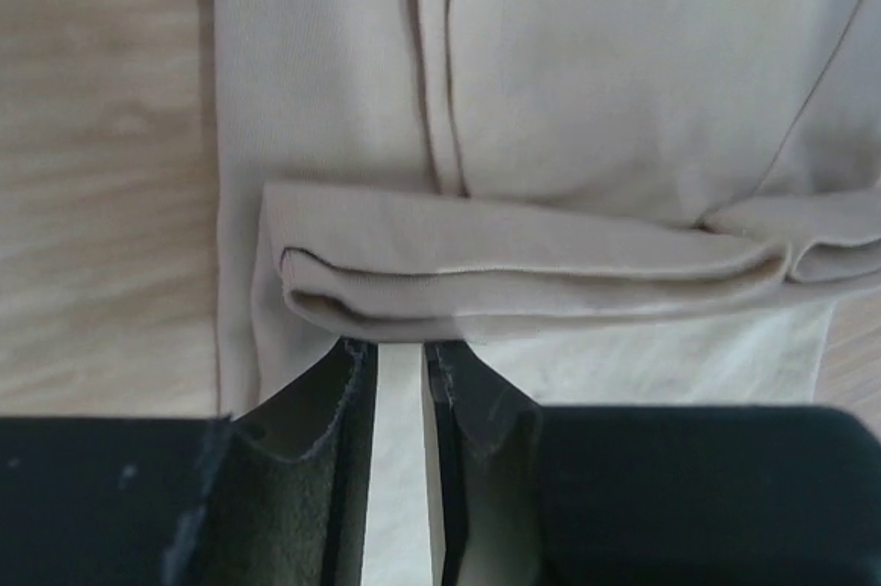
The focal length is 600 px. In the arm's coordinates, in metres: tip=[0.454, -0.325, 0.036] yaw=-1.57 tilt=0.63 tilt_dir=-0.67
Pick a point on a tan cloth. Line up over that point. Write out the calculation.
Tan cloth: at (643, 67)
Going straight down, the gripper lands at: (402, 317)
Offset right in the picture ~ 0.077 m
Offset up in the picture ~ 0.057 m
Picture right, in the arm's axes = (cos(yaw), sin(yaw)) = (cos(-1.57), sin(-1.57)) = (0.001, -1.000)
Picture up, in the arm's axes = (-sin(yaw), cos(yaw)) = (1.000, 0.001)
Move = offset right * picture right + offset up * picture up = 0.077 * (0.001, -1.000) + 0.057 * (1.000, 0.001) = (0.057, -0.077) m
New position = tip + move = (0.454, -0.325) + (0.057, -0.077) = (0.511, -0.402) m
Length of the move = sqrt(0.057**2 + (-0.077)**2) = 0.096 m
Already lined up (within 0.02 m)? 0.096 >= 0.02, so no
